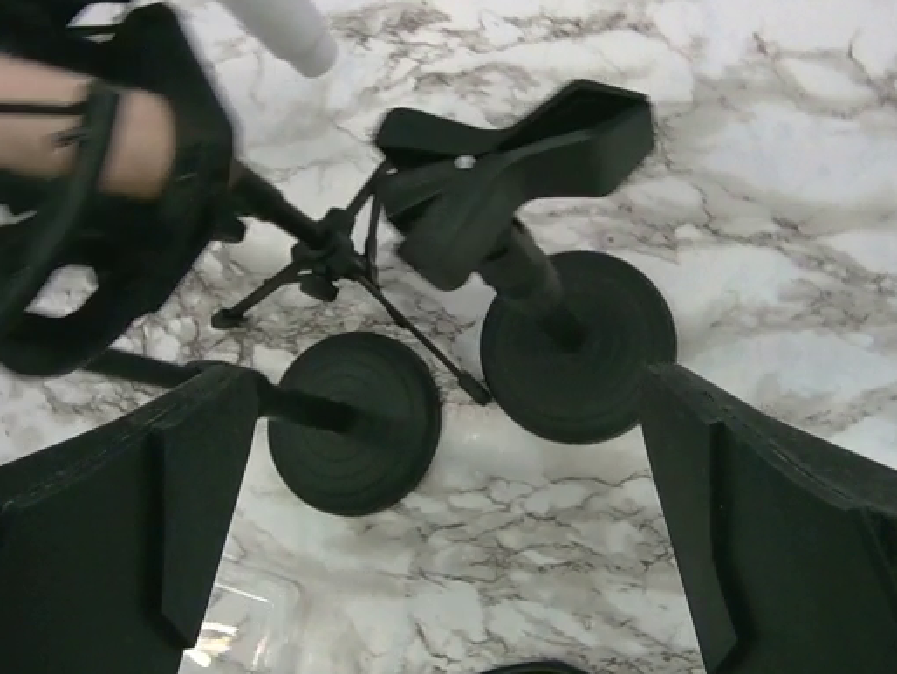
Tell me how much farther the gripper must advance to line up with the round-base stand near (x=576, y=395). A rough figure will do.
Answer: ~11 centimeters
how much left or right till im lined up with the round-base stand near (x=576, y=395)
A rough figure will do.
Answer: right by 6 centimeters
